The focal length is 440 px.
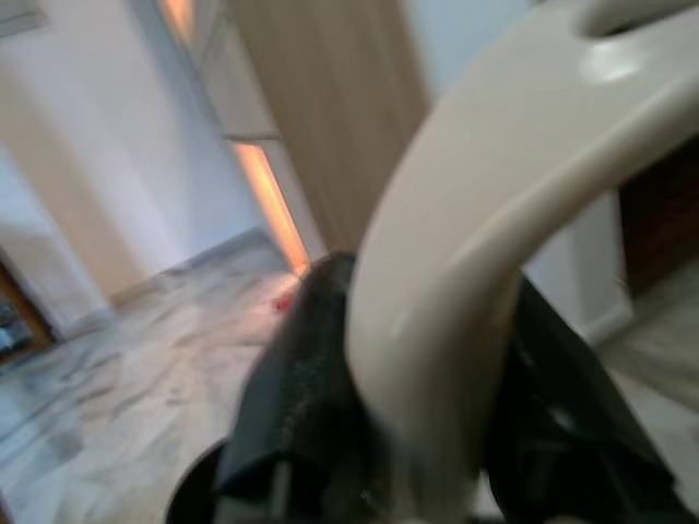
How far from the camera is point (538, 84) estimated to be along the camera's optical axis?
61 millimetres

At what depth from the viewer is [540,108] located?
6.0 cm

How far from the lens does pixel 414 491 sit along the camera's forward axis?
0.220 ft

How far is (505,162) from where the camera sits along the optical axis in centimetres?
6.2

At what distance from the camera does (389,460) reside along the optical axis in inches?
2.56

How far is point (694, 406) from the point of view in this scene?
35.44 inches

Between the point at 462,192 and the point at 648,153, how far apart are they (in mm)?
25

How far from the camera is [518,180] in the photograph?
6.1 centimetres

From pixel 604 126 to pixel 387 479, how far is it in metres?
0.058

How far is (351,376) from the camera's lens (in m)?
0.063

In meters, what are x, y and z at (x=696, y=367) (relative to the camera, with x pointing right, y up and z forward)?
(0.758, -0.242, 0.962)

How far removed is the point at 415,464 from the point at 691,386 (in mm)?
1150

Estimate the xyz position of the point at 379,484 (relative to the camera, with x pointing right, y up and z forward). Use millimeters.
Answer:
(5, -34, 66)

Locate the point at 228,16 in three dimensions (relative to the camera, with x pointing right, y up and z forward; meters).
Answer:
(-0.267, 0.535, 0.986)

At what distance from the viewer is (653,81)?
0.055 m
